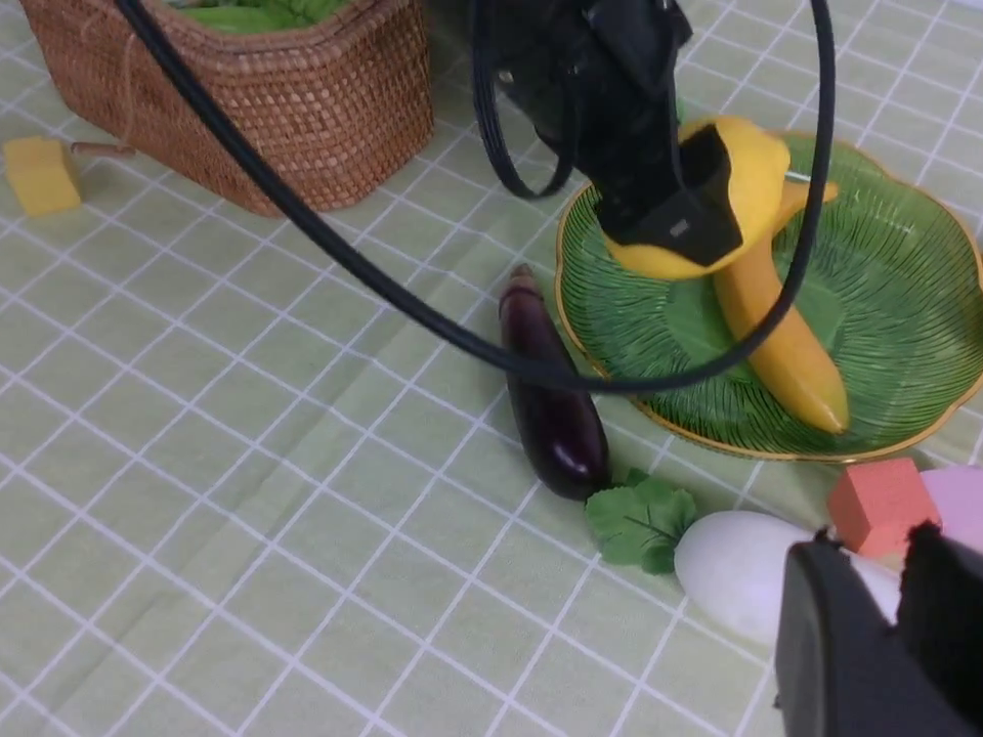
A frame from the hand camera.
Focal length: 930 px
1. If this photo were flipped top-to-bottom, which side of the eggplant near column 559, row 426 would the yellow block near column 41, row 177 be on: right or left?
left
2. If the yellow block near column 41, row 177 tows the eggplant near column 559, row 426 behind it, which way is the pair heading in the image, left or right?
left
